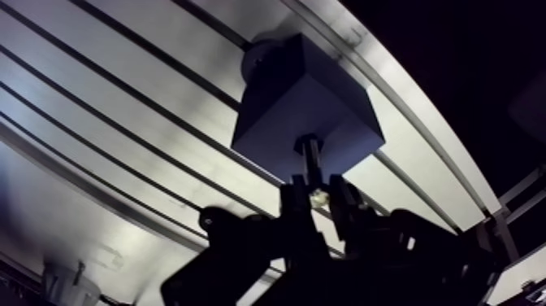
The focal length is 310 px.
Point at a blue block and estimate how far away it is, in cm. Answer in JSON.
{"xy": [304, 99], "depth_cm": 17.9}
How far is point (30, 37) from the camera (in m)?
0.23
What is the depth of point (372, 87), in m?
0.24
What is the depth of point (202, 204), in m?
0.36
